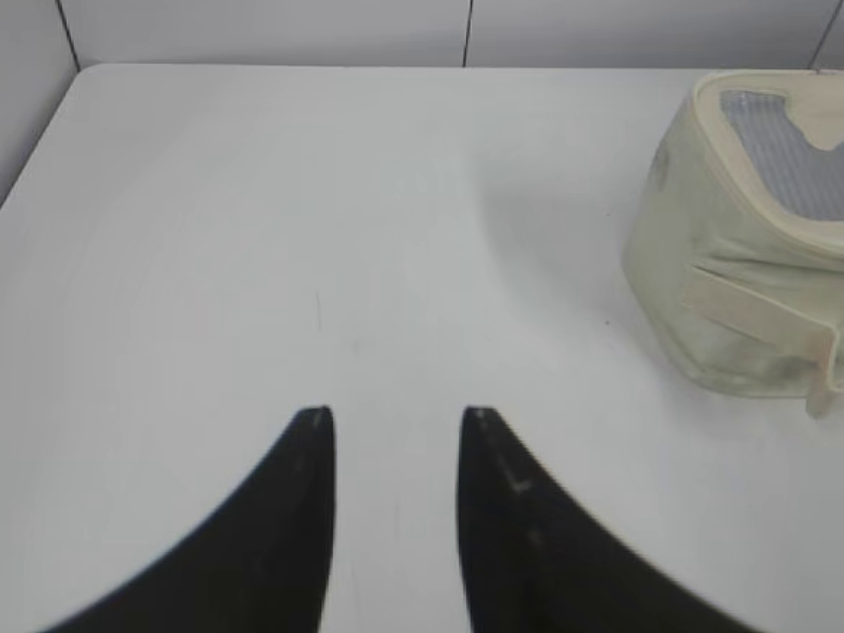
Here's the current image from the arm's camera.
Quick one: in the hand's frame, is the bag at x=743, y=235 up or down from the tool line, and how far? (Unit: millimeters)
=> 45 down
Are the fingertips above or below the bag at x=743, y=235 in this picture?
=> below
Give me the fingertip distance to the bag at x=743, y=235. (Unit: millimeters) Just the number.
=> 316
